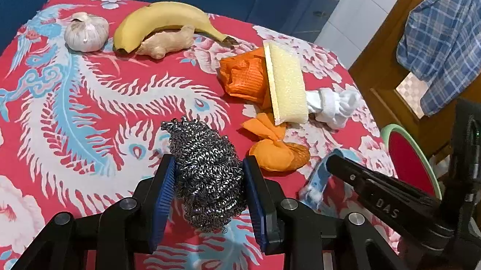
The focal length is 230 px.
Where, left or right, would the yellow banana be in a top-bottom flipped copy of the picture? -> Left
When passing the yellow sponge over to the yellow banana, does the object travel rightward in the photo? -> No
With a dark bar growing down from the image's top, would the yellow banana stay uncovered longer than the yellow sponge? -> No
